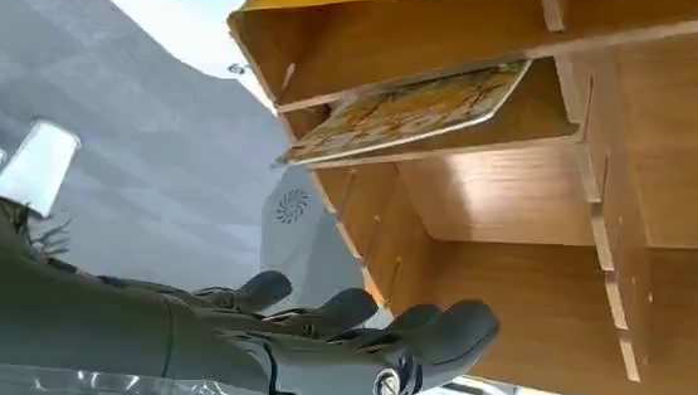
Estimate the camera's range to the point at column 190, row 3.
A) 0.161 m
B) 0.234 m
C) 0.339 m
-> B) 0.234 m
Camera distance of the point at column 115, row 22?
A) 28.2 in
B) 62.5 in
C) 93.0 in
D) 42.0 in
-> B) 62.5 in
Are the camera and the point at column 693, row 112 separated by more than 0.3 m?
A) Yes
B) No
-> B) No
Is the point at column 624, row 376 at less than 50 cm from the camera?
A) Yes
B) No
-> A) Yes
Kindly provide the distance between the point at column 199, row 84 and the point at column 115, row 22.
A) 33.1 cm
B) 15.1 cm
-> A) 33.1 cm
